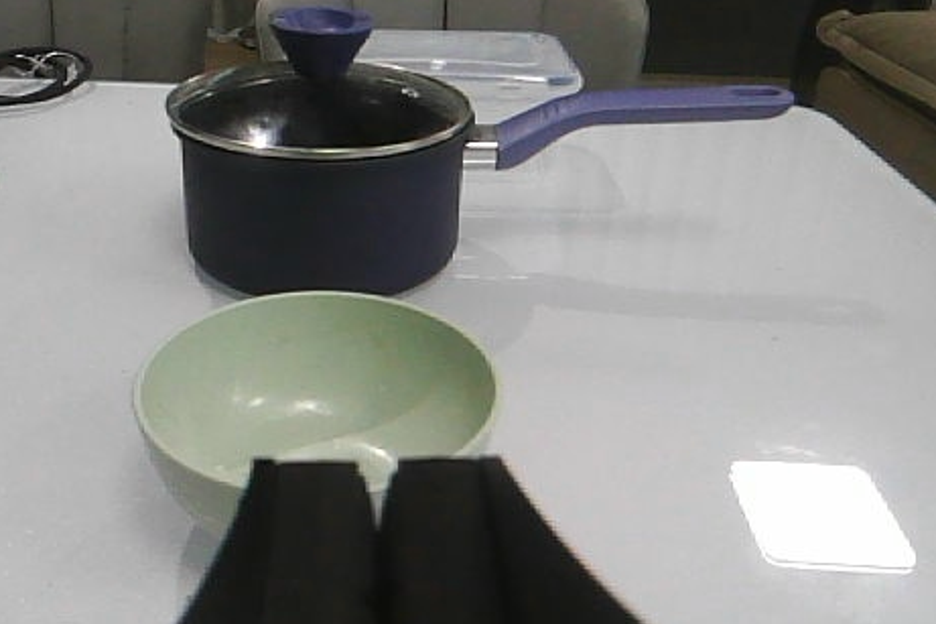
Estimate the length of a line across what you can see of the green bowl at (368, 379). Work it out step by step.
Actual size ~ 13.4 cm
Edges: (147, 436), (488, 361)
Size in the image = sqrt((488 - 147)**2 + (436 - 361)**2) = 349 px
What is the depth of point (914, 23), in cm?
150.8
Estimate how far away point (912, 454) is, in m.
0.437
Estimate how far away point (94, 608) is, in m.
0.347
